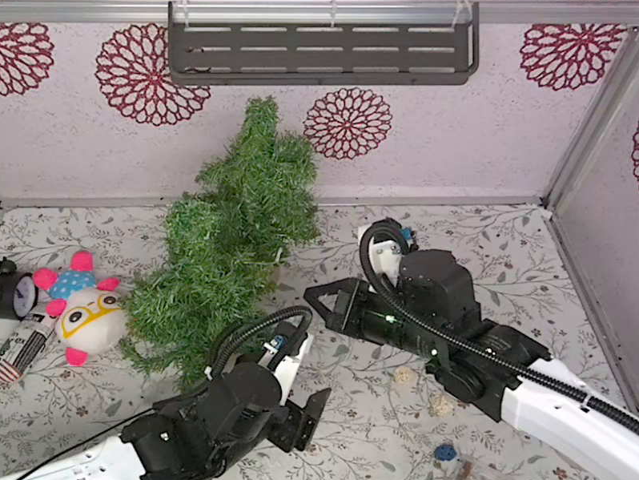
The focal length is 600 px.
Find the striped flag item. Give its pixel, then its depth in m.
(12, 362), 0.965 m
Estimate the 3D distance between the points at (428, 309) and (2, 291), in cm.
71.8
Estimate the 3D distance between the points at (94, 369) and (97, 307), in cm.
10.5
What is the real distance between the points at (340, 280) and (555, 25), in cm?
64.4
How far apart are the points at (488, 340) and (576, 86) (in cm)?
73.2
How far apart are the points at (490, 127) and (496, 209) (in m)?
0.178
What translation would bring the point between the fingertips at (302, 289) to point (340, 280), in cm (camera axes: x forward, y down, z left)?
-5.0, -1.3, -4.2
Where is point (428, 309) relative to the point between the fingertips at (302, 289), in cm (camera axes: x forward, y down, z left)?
-16.8, 1.1, -11.1
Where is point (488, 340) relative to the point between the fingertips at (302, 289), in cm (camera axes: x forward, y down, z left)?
-18.2, 4.0, -16.5
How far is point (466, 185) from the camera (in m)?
1.270
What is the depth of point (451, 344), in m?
0.596
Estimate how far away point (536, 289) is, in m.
1.104
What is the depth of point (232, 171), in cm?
90.5
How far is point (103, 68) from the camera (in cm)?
104.3
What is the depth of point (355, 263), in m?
1.137
